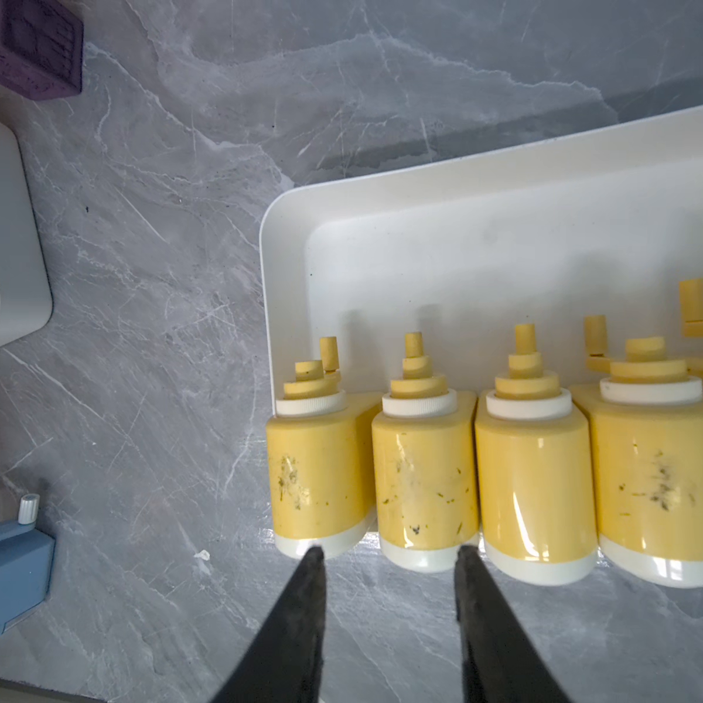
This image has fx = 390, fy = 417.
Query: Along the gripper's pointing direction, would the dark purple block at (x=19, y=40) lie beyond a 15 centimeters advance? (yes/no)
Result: Yes
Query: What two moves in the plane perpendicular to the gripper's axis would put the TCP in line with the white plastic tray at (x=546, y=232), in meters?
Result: 0.088 meters to the right, 0.039 meters up
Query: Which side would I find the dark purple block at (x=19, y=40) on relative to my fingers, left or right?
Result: Left
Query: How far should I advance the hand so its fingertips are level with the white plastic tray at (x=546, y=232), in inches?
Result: 6.7 inches
